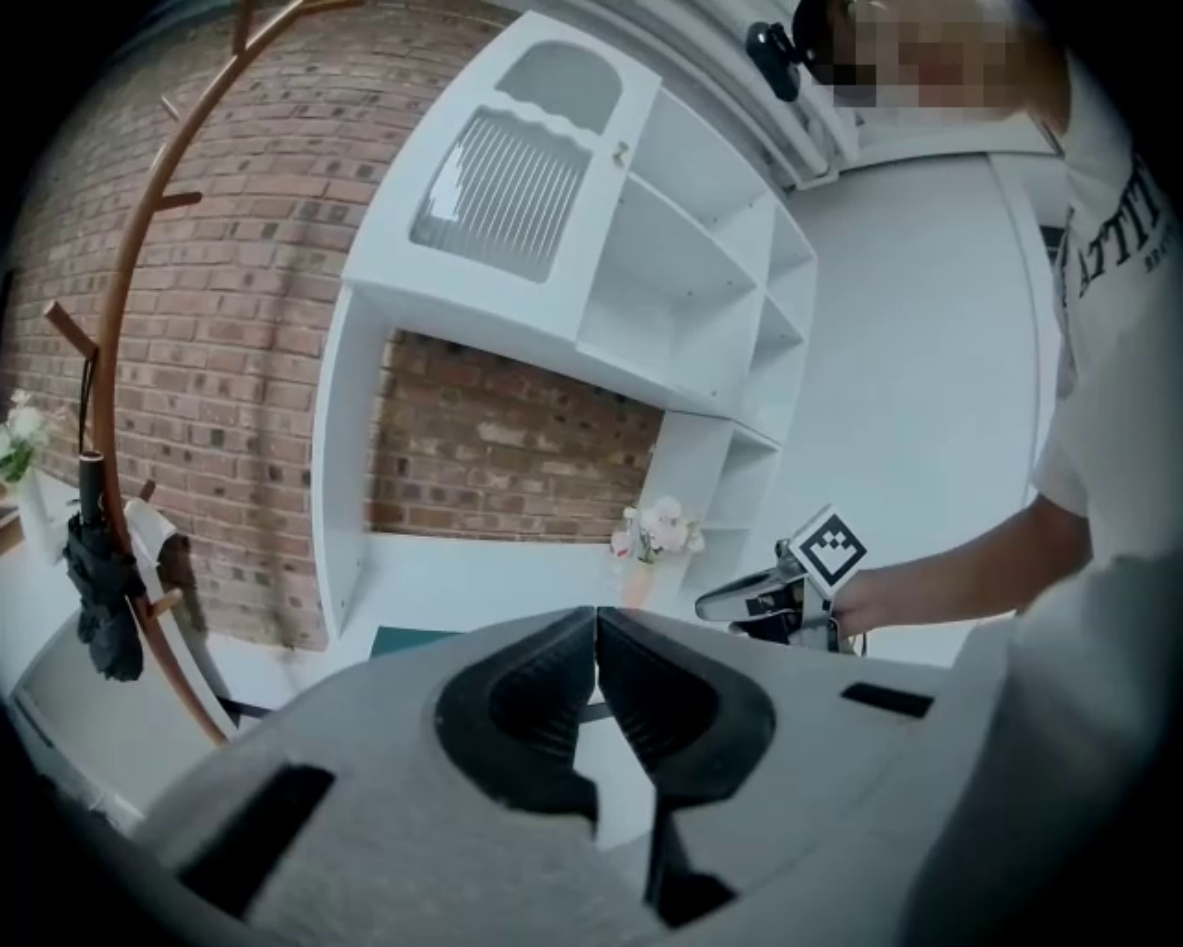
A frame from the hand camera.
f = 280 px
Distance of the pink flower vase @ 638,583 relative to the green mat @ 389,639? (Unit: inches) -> 20.7 inches.
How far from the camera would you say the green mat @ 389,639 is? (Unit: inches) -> 11.9 inches.
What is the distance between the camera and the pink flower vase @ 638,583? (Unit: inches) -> 25.6 inches.
